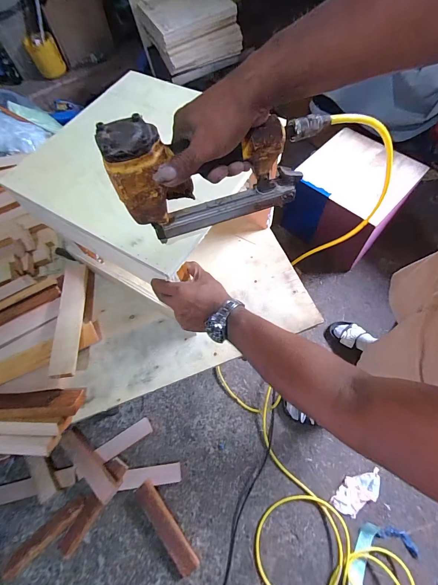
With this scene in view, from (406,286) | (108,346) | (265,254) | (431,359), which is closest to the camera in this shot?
(431,359)

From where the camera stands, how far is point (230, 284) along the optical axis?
0.78m

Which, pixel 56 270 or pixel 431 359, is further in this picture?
pixel 56 270

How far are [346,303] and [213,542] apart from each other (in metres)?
1.06

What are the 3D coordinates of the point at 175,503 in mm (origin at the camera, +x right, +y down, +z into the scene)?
(-153, 742, 1005)

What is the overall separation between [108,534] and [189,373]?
778 mm

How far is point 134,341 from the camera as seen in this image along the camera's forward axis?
2.387 feet

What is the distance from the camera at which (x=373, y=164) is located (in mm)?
1200

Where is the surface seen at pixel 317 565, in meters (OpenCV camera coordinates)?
(0.316, 0.869, 0.908)

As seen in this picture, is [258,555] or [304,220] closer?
[258,555]

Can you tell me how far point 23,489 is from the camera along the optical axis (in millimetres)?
1068

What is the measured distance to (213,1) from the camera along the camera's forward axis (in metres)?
1.52

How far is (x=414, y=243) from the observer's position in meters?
1.41

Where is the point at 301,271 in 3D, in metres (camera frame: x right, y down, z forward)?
(0.399, -0.102, 1.380)

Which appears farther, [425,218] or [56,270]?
[425,218]

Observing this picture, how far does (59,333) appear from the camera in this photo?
0.68m

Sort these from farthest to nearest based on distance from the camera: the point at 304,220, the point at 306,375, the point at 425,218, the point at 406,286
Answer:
the point at 425,218, the point at 304,220, the point at 406,286, the point at 306,375

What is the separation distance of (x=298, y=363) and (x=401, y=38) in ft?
1.03

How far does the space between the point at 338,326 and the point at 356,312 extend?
0.433ft

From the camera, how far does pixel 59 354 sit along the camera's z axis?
2.157 feet

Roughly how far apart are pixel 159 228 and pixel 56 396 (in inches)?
20.20

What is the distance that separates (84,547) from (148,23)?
2.56 meters

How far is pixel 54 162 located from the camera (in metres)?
0.57
